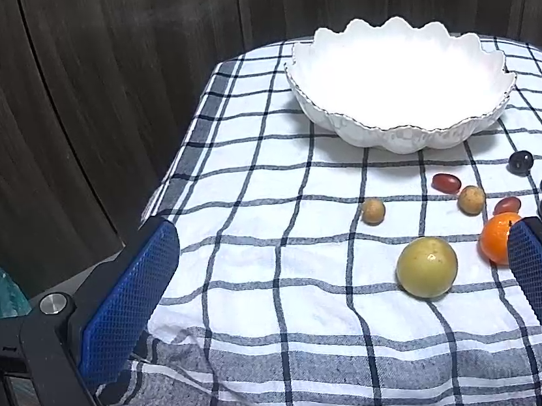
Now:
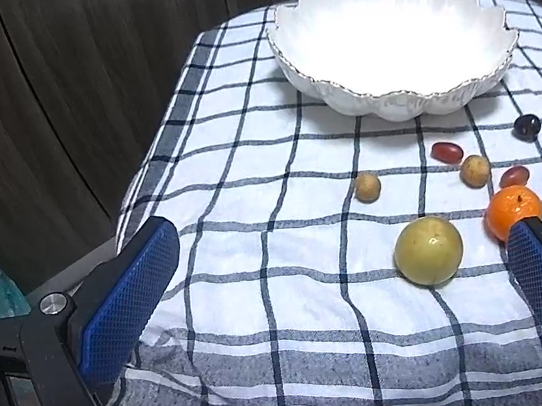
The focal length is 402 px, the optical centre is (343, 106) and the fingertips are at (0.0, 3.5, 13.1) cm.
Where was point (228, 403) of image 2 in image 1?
[238, 399]
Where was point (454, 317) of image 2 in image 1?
[449, 326]
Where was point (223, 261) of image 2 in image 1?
[239, 271]
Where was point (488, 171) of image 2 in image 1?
[484, 201]
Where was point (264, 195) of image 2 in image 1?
[278, 214]
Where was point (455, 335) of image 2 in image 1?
[449, 342]
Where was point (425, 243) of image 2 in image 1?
[425, 259]
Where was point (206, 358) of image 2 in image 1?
[221, 355]
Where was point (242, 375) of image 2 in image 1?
[253, 372]
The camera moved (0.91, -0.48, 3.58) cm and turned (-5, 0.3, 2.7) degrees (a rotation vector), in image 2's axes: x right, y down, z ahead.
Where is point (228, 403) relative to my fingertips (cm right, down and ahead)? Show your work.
Match in image 1: (238, 399)
Lens distortion: too large to triangulate
Estimated depth ≈ 19.3 cm
Right of the camera ≈ -7.2 cm
Down from the camera ≈ 18.7 cm
Offset = (right, down, depth) - fingertips = (-7.2, 18.7, 19.3) - (0.0, 3.5, 13.1) = (-7.2, 15.2, 6.2) cm
Is that point where the fingertips would close? no
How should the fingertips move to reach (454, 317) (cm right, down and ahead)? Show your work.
Match in image 1: (449, 326)
Lens distortion: too large to triangulate
Estimated depth ≈ 23.0 cm
Right of the camera ≈ 7.3 cm
Down from the camera ≈ 13.8 cm
Offset = (right, down, depth) - fingertips = (7.3, 13.8, 23.0) - (0.0, 3.5, 13.1) = (7.3, 10.3, 9.9) cm
Is that point where the fingertips would close? no
